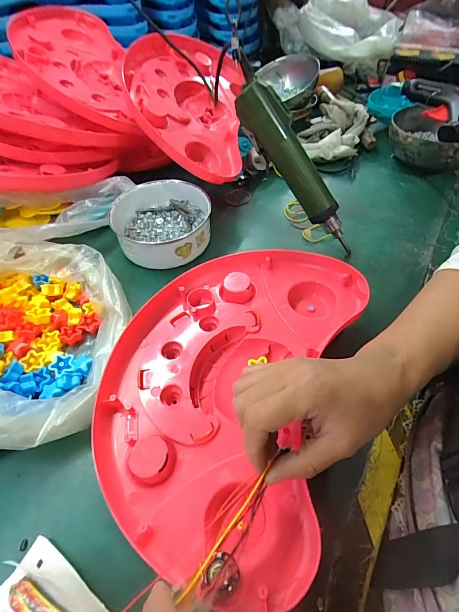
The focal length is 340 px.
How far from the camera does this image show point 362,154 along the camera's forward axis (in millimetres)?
631

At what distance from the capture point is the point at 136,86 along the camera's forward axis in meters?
0.480

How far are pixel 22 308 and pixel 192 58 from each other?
46.7 centimetres

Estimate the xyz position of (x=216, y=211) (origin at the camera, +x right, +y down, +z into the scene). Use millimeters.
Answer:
(-22, -157, 568)

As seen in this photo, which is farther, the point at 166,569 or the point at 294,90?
the point at 294,90

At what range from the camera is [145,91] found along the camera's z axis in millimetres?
487

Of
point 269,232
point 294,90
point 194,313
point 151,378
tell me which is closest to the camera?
point 151,378

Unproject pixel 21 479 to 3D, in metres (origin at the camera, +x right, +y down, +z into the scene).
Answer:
(-0.195, 0.163, 0.321)

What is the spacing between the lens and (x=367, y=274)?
472 mm

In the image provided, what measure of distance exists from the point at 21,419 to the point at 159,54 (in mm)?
527

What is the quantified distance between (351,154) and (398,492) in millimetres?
551

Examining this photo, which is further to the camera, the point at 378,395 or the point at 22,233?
the point at 22,233

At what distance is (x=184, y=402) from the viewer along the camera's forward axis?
0.328 meters

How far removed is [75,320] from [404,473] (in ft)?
1.262

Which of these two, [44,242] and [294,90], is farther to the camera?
[294,90]

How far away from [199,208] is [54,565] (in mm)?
452

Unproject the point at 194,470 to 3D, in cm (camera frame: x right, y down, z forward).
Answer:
(-3.0, 14.1, 29.4)

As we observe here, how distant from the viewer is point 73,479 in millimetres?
321

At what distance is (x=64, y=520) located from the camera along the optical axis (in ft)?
0.983

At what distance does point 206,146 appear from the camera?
0.522 m

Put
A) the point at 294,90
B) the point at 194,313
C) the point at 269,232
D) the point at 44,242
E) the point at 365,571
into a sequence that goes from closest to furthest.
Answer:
1. the point at 365,571
2. the point at 194,313
3. the point at 44,242
4. the point at 269,232
5. the point at 294,90

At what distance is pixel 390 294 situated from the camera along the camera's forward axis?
1.453ft

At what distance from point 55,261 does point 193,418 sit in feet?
0.877
